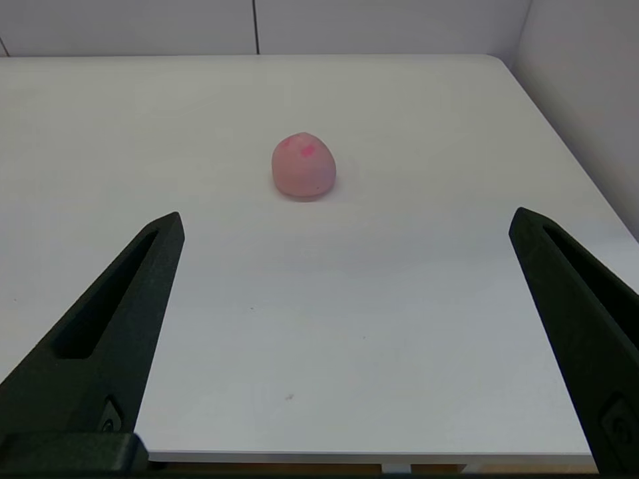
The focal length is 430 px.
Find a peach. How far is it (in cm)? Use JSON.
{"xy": [303, 166], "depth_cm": 38.3}
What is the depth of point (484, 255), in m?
0.350
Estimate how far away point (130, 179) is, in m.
0.425
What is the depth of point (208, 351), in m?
0.288
